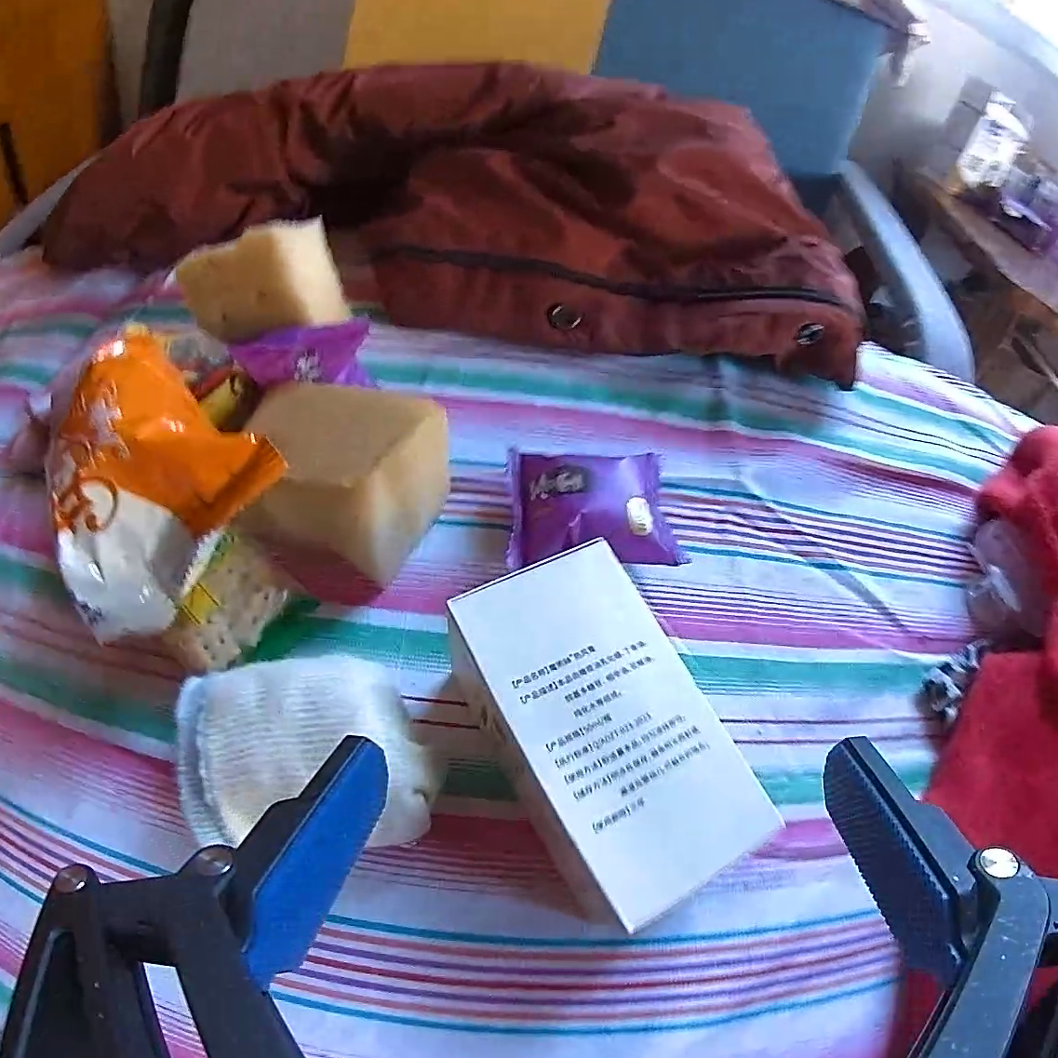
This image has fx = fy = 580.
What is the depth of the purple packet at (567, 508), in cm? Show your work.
Physical size ≈ 5.4 cm
Edge pixels: (512, 508), (660, 508)
Size in the image = 660 - 512 = 148 px
Depth = focal length × physical size / size in the image = 580 × 5.4 / 148 = 21.2 cm
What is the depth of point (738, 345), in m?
0.258
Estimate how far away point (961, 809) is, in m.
0.181
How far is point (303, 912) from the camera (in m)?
0.070
